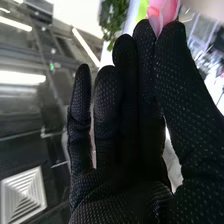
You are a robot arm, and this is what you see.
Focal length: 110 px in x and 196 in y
In the actual world, the spot at <129, 19> is how far from the spot at <111, 42>? Reply in plain English. -> About 0.53 m, straight-line.
In this image, which is closer: the spot at <17, 185> or the spot at <28, 165>? Reply in plain English. -> Closer: the spot at <17, 185>
Tell me how far into the scene the spot at <13, 203> sits, measured from the camera. Reply in plain English. -> That's 1.60 m.
distance camera the spot at <46, 161>
Reply in plain English. -> The spot at <46, 161> sits about 2.18 m away.
What's the camera depth reading for the spot at <111, 42>? Reply in plain English. -> It's about 2.82 m away.
How far off is the spot at <129, 19> from whoever took this picture? Reply in plain English. -> 2.58 m.
Please give distance of the spot at <46, 161> from the spot at <13, 203>. Reply in plain English. -> Roughly 0.62 m in a straight line.
